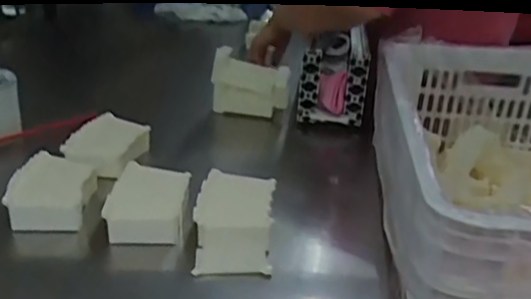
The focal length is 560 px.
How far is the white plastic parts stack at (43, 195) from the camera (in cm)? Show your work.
Edges: (5, 190), (96, 190)
Physical size ~ 10.4 cm
Apparent size = 96 - 5 = 91 px
Distance = focal length * physical size / apparent size = 560 * 10.4 / 91 = 64.0 cm
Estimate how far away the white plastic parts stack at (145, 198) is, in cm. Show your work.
Edges: (102, 208), (186, 208)
Physical size ~ 9.3 cm
Apparent size = 186 - 102 = 84 px
Distance = focal length * physical size / apparent size = 560 * 9.3 / 84 = 62.0 cm
